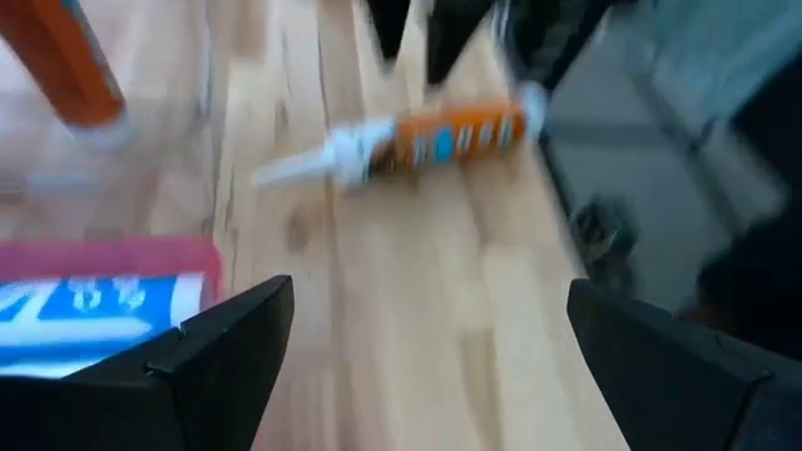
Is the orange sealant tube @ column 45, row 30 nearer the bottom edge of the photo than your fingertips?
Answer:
No.
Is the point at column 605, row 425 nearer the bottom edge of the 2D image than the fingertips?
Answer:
Yes.
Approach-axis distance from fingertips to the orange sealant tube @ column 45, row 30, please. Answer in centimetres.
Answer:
In the pointing direction, the distance still to close between the jaws and the orange sealant tube @ column 45, row 30 is 17.3 centimetres.
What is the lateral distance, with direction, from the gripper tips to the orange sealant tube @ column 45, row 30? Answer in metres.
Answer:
In the left-right direction, the orange sealant tube @ column 45, row 30 is displaced from the claw by 0.228 metres to the left.
